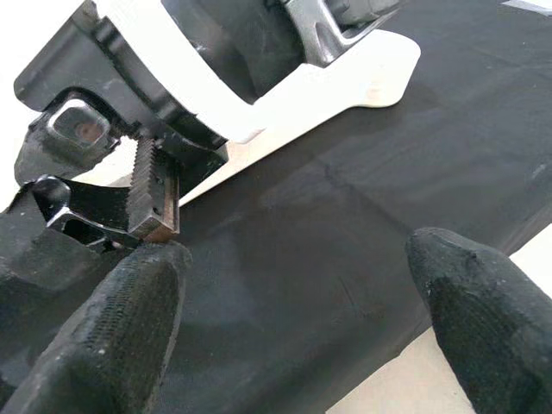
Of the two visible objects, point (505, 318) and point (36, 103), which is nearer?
point (505, 318)

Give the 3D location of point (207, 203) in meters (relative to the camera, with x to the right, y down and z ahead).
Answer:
(-0.047, -0.001, 0.229)

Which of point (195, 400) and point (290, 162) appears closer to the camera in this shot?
point (195, 400)

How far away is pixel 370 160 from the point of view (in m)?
0.249

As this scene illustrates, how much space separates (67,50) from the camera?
8.9 centimetres

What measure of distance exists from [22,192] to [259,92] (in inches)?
3.14

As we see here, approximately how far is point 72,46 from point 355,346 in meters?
0.173

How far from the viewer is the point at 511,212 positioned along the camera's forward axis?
0.756ft

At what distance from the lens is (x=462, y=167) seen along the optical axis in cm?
24.9

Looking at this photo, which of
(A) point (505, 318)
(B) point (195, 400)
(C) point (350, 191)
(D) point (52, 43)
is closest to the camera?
(A) point (505, 318)

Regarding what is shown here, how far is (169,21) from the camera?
8.4 centimetres

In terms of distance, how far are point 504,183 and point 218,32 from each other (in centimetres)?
23.2

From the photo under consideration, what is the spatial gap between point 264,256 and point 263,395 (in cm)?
7.2

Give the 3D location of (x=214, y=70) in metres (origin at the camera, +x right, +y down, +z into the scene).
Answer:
(-0.017, -0.035, 0.091)

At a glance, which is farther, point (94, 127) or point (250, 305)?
point (250, 305)

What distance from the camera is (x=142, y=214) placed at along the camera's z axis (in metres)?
0.091

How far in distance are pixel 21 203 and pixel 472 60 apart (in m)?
0.397

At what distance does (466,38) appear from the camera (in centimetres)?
38.9

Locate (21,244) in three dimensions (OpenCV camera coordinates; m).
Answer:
(-0.077, 0.012, 0.104)

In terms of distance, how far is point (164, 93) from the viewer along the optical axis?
0.095 meters

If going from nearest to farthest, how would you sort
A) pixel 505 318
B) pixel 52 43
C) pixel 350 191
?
pixel 505 318 → pixel 52 43 → pixel 350 191

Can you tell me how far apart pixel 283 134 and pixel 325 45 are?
0.164m

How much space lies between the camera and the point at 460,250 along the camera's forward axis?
0.080 meters
